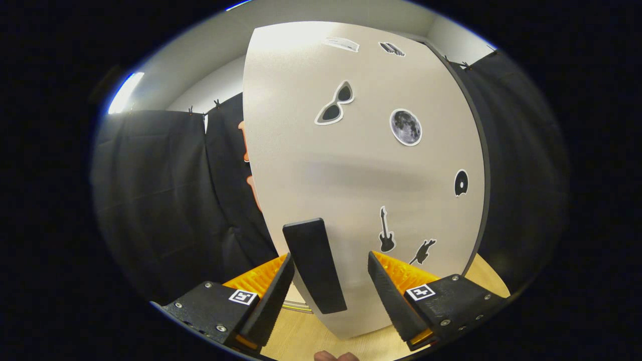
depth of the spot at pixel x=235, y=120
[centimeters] about 72.6 centimeters
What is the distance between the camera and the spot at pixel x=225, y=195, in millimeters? about 782 millimeters
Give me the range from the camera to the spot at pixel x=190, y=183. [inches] about 26.6 inches
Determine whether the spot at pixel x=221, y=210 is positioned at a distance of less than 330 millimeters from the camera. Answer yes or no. no
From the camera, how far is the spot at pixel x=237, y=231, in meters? about 0.799 meters
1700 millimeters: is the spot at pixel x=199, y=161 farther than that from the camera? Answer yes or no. no
